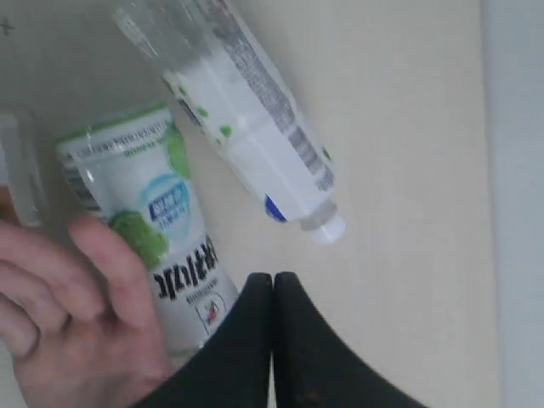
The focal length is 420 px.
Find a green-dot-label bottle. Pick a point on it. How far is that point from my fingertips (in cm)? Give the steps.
Where the fingertips would meet: at (268, 298), depth ≈ 12.0 cm
Green-dot-label bottle: at (247, 119), depth ≈ 24.9 cm
Forward = object depth - fingertip depth = 24.9 - 12.0 = 12.9 cm
Right of the fingertips ≈ -1.3 cm
Down from the fingertips ≈ -7.2 cm
Total distance = sqrt(forward^2 + right^2 + down^2) = sqrt(12.9^2 + (-1.3)^2 + (-7.2)^2) = 14.8 cm
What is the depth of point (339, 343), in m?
0.081
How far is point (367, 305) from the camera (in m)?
0.384
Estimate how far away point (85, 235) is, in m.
0.181
